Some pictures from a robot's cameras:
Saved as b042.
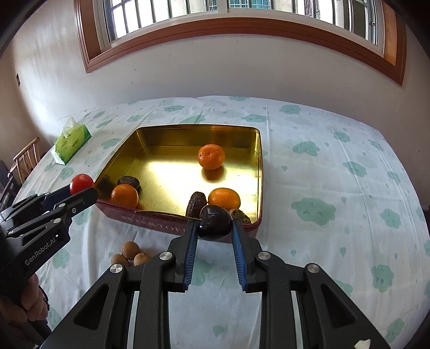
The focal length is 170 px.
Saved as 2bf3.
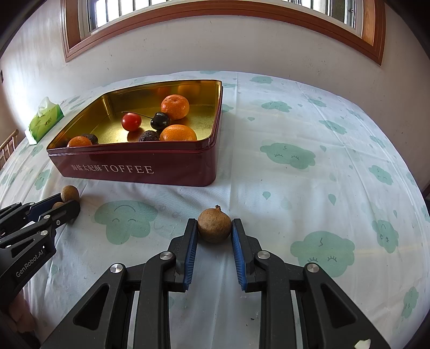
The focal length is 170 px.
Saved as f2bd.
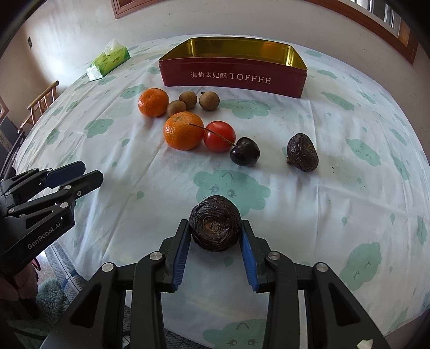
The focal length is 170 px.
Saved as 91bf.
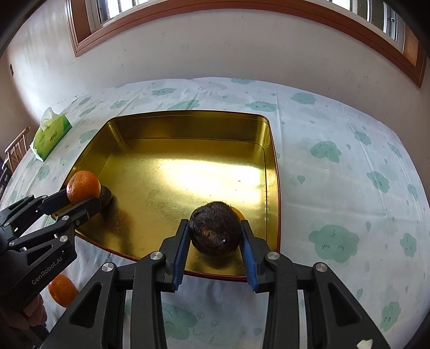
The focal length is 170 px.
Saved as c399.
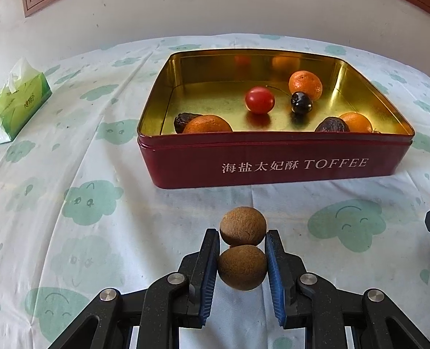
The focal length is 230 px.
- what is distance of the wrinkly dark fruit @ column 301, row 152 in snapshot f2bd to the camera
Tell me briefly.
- I'd estimate 13.1 centimetres.
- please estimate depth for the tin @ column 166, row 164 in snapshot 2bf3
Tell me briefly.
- 13.6 centimetres, roughly.
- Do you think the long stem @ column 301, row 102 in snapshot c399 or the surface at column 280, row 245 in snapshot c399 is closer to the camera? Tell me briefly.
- Pretty sure it's the surface at column 280, row 245 in snapshot c399.
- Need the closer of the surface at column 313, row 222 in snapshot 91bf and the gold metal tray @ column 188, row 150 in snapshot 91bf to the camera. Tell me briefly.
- It's the surface at column 313, row 222 in snapshot 91bf.
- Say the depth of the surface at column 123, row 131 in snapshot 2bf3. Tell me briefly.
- The surface at column 123, row 131 in snapshot 2bf3 sits about 22.8 centimetres away.
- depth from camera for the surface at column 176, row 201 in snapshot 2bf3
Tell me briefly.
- The depth is 14.6 centimetres.
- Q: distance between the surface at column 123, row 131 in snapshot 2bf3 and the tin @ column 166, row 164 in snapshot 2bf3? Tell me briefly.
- About 15.4 centimetres, straight-line.
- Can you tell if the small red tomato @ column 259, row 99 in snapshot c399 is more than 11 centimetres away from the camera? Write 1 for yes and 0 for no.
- 1
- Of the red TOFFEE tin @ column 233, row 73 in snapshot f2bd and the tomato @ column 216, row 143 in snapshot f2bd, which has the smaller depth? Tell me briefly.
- Should be the tomato.
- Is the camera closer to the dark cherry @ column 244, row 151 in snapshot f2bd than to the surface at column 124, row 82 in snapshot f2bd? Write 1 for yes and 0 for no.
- 1
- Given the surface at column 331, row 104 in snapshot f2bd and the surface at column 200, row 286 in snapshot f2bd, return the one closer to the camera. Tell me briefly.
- Pretty sure it's the surface at column 200, row 286 in snapshot f2bd.
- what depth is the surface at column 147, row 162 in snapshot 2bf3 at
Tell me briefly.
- 13.5 centimetres or so.
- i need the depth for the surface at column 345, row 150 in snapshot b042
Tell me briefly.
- Depth: 28.4 centimetres.
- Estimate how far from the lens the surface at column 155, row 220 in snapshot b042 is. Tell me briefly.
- That's 17.7 centimetres.
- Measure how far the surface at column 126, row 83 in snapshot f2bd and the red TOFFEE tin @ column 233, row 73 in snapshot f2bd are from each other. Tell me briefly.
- It comes to 23.7 centimetres.
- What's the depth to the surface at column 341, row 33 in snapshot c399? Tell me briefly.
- It's 50.2 centimetres away.
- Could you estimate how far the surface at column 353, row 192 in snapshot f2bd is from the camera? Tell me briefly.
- Roughly 13.2 centimetres from the viewpoint.
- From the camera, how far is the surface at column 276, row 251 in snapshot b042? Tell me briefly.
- Somewhere near 17.4 centimetres.
